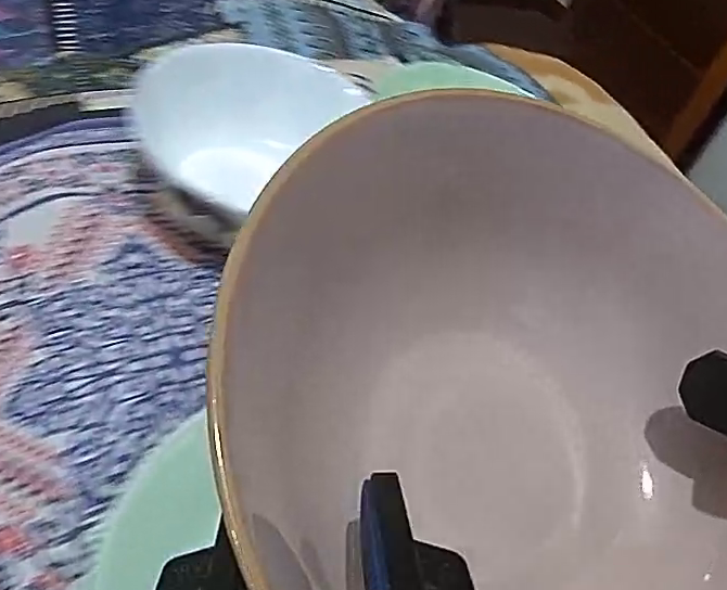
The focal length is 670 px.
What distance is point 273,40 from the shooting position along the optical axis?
1.755 feet

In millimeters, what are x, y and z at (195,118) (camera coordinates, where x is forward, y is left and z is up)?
(348, 90, 97)

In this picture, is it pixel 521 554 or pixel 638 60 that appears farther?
pixel 638 60

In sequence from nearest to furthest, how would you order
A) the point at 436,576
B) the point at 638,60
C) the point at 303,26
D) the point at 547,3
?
the point at 436,576 → the point at 303,26 → the point at 638,60 → the point at 547,3

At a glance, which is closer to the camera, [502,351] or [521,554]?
[521,554]

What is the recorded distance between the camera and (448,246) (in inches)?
6.34

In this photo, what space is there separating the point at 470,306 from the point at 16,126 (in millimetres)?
283

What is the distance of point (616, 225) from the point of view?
16.9 cm

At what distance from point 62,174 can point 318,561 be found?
0.27 meters

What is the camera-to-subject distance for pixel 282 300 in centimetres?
12.3

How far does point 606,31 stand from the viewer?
2.08 meters

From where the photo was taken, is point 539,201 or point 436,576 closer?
point 436,576

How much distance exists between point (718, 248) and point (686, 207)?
15mm

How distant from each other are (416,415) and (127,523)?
10.7 cm

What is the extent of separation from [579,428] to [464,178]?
2.79 inches

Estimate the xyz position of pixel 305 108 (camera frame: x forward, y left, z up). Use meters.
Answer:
(0.371, 0.032, 0.107)

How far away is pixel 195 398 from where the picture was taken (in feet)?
0.84

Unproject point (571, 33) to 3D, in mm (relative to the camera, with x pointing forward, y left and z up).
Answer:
(2213, -760, 952)

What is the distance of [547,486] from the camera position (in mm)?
157

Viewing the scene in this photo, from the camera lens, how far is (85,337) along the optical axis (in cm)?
25.7

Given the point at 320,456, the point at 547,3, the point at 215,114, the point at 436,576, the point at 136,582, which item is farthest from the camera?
the point at 547,3

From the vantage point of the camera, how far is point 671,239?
0.550ft

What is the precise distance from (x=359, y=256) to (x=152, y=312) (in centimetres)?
15.4
